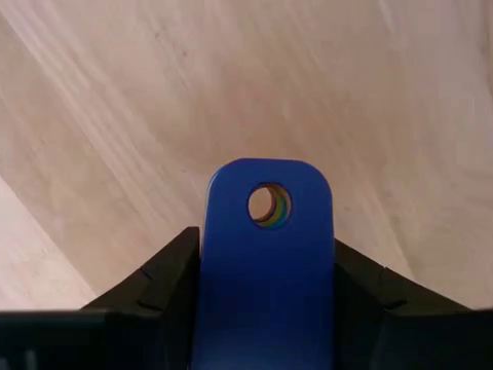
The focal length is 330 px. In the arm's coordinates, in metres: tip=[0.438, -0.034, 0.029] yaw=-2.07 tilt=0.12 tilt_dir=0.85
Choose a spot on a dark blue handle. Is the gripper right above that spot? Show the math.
Dark blue handle: at (231, 256)
Where the gripper would land: (254, 246)
Error right in the image ≈ -0.004 m
Error up in the image ≈ 0.012 m (measured in the arm's xy plane; from this camera angle, the point appears below the landing spot)
Image right, in the arm's axes = (cos(yaw), sin(yaw)) = (cos(-2.07), sin(-2.07)) = (-0.479, -0.878)
Image up, in the arm's axes = (-sin(yaw), cos(yaw)) = (0.878, -0.479)
Move = error right * image right + error up * image up = -0.004 * (-0.479, -0.878) + 0.012 * (0.878, -0.479) = (0.012, -0.002) m
Target = tip + move = (0.438, -0.034) + (0.012, -0.002) = (0.450, -0.036) m
Distance to move = sqrt(0.012^2 + (-0.002)^2) = 0.012 m
Lined up (within 0.02 m)? 0.012 < 0.02, so yes
